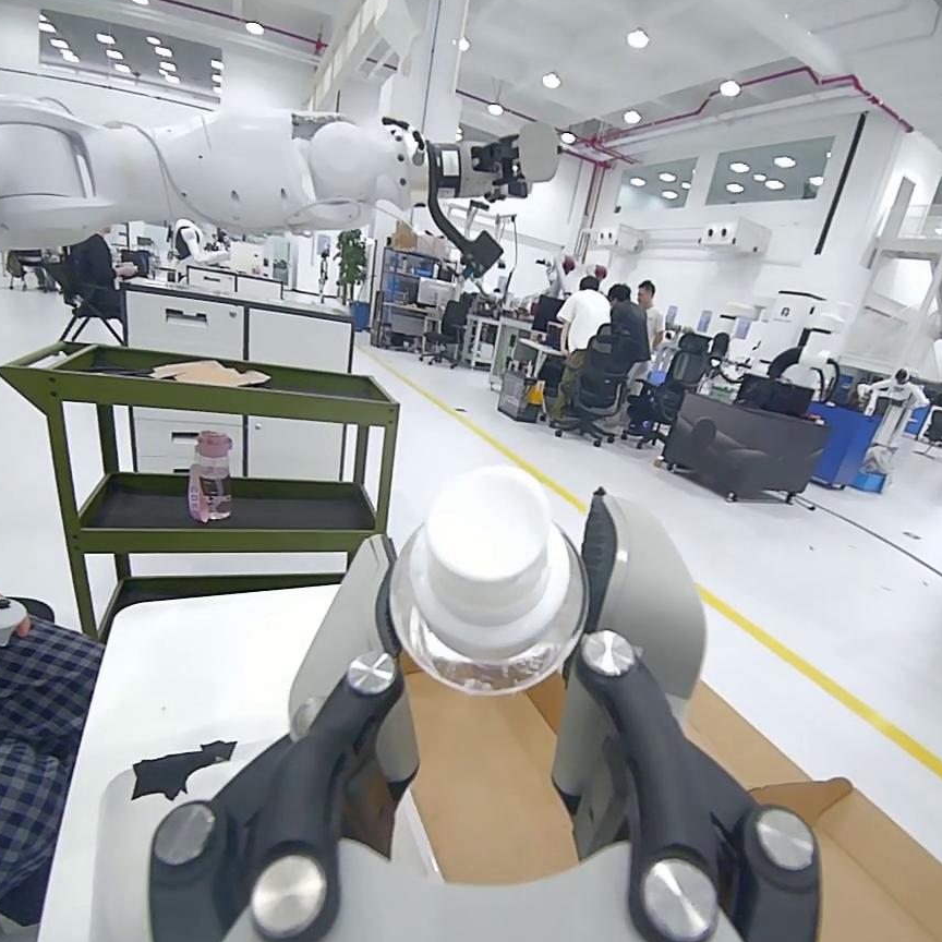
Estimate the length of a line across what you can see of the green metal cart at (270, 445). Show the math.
Real span ≈ 66.3 cm
Edges: (58, 496), (397, 415)
Span in pixels = √((397 − 58)² + (496 − 415)²) = 349 px
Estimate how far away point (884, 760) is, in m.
1.45
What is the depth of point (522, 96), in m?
5.95
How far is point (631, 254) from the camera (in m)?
6.44
